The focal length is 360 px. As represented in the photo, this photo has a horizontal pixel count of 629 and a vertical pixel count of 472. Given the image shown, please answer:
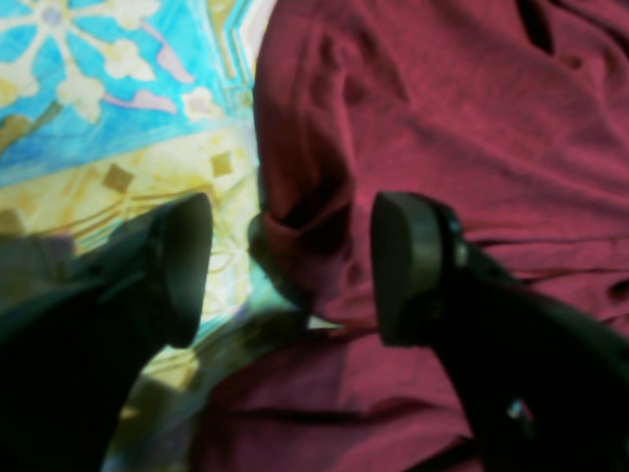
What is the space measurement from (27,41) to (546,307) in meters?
0.148

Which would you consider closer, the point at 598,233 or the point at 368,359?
the point at 368,359

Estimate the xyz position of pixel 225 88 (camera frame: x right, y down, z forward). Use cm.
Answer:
(-3.2, -5.3, 12.9)

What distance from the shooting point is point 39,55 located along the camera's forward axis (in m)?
0.104

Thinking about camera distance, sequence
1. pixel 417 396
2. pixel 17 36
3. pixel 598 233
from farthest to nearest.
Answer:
pixel 598 233, pixel 417 396, pixel 17 36

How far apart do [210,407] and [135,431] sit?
0.024m

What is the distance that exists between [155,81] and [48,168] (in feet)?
0.141

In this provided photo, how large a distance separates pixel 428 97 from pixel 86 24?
0.126m

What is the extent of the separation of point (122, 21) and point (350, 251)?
10.5 cm

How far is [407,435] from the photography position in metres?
0.134

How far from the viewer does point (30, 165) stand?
0.103 m

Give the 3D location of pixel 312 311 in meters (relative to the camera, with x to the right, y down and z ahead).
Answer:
(-0.001, 0.027, 0.131)

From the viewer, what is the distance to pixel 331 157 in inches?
4.90

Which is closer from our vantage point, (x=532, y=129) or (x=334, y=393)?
(x=334, y=393)

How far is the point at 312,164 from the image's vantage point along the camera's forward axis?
0.128m

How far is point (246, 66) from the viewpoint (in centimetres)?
13.2

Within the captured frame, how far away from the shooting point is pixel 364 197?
0.140 m

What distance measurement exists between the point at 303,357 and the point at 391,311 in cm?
4.4

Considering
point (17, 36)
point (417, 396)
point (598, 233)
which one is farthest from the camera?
point (598, 233)

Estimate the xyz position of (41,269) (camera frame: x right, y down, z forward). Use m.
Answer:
(-0.081, 0.010, 0.104)

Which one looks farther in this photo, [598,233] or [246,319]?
[598,233]

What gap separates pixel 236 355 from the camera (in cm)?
13.0

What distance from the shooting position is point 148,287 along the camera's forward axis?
0.078 meters
